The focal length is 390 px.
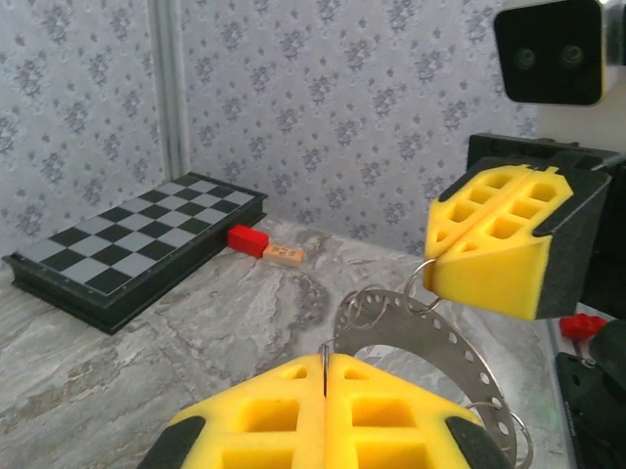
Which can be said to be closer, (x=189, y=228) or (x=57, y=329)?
(x=57, y=329)

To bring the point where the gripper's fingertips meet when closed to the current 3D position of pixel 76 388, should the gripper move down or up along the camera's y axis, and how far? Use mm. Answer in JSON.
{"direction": "down", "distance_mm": 120}

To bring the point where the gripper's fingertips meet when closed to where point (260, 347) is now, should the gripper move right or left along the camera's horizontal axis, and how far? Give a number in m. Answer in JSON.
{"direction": "left", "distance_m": 0.069}

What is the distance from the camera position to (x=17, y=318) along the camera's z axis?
45.2cm

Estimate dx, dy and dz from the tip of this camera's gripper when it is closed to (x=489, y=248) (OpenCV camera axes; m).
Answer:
(0.058, -0.030, 0.039)

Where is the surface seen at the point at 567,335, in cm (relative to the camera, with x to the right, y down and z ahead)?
(35.0, 14.1, 53.1)

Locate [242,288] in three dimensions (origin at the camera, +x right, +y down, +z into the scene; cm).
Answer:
(-10.7, 7.6, 54.3)

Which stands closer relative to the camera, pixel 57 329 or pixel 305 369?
pixel 305 369

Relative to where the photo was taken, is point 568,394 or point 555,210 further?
point 568,394

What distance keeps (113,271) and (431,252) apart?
17.96 inches

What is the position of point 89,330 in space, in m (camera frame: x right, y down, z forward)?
(-0.269, 0.113, 0.448)

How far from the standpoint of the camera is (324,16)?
2.011 ft

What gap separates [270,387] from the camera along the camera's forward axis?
0.07m

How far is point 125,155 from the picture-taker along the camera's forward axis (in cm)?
71.6

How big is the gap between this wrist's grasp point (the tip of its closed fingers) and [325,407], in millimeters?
27

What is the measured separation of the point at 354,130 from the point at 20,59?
0.49m

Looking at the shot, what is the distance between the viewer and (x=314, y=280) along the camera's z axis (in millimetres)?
577

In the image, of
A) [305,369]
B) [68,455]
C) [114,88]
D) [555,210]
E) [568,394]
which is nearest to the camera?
[305,369]

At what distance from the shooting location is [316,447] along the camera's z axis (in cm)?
5.6

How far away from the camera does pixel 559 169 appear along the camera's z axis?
0.492 ft

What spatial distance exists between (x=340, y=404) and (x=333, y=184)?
68.7 centimetres

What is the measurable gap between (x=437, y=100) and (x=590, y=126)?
0.49 m

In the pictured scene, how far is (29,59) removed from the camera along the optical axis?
51.6 centimetres

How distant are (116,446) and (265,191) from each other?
54.6cm

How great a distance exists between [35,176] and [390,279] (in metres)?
0.56

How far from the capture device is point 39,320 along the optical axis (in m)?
0.45

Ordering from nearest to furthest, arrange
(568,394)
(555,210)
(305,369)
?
1. (305,369)
2. (555,210)
3. (568,394)
